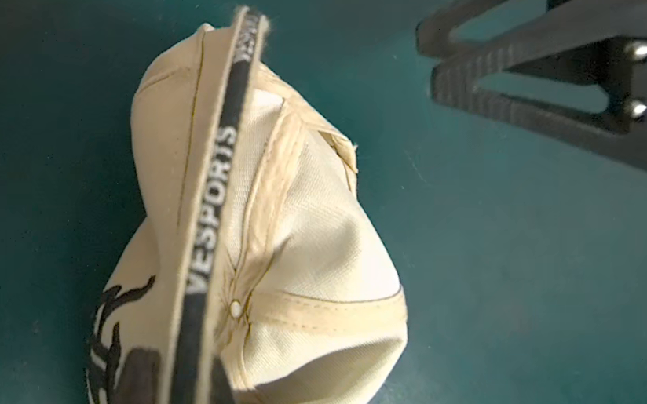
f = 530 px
point 572,291 observed depth:
0.38 meters
distance camera to point 243,400:
0.15 meters
further back: point 601,391 or point 35,56:
point 601,391
more remote of point 59,282 and point 546,362:
point 546,362
depth reading for point 606,56:
0.23 meters
